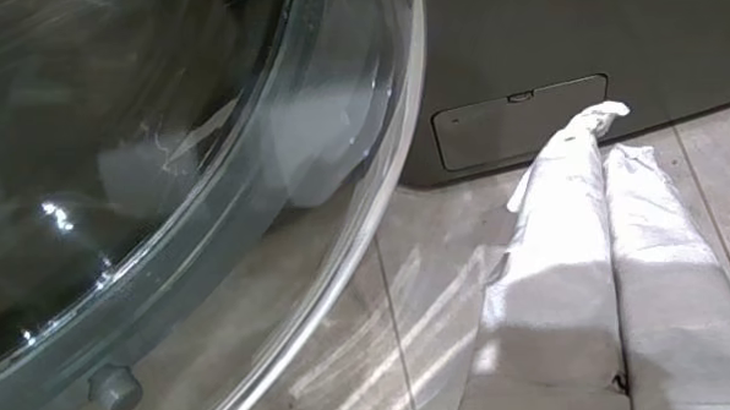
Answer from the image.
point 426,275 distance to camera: 83 cm
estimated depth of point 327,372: 81 cm
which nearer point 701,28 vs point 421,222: point 701,28
